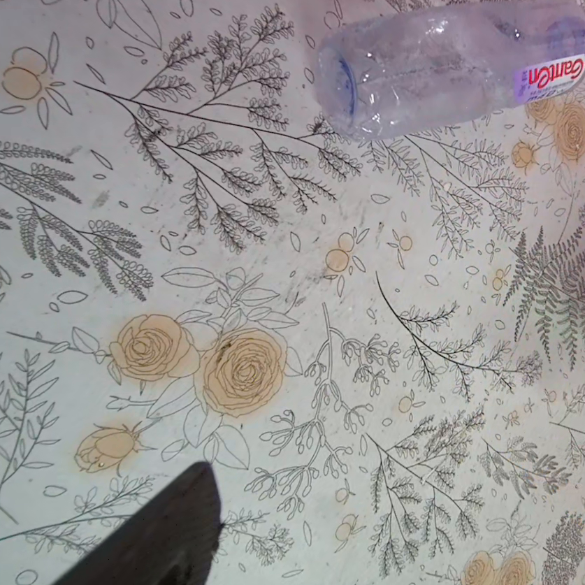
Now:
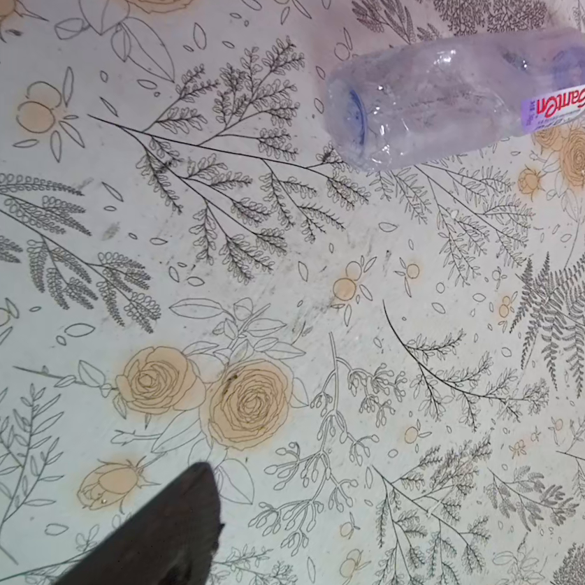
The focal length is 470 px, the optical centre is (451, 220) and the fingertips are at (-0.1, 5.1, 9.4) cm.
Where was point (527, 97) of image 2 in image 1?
[519, 67]
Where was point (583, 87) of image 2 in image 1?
[577, 57]
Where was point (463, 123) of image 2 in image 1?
[454, 93]
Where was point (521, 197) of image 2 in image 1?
[514, 171]
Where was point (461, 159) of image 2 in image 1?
[454, 132]
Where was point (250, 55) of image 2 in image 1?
[238, 23]
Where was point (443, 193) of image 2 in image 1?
[436, 165]
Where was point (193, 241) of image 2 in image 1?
[184, 210]
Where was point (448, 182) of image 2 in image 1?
[441, 154]
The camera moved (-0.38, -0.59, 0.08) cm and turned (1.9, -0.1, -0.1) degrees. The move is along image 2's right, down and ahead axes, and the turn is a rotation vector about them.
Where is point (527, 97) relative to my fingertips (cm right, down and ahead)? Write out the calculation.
Same point in image 1: (519, 67)
Lens distortion: small, but non-square pixels can throw off triangulation
Estimated depth ~ 24.7 cm
Right of the camera ~ 4.0 cm
Down from the camera ~ -6.1 cm
Offset = (right, down, depth) - fingertips = (4.0, -6.1, 24.7) - (-0.1, 5.1, 9.4) = (4.1, -11.2, 15.3) cm
Would closing now pinch that exact spot? no
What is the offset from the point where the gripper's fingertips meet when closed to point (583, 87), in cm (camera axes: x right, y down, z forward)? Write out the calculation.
Same point in image 1: (577, 57)
Lens distortion: small, but non-square pixels can throw off triangulation
Estimated depth ~ 27.4 cm
Right of the camera ~ 7.8 cm
Down from the camera ~ -7.3 cm
Offset = (right, down, depth) - fingertips = (7.8, -7.3, 27.4) - (-0.1, 5.1, 9.4) = (7.9, -12.4, 18.0) cm
Would closing now pinch that exact spot? no
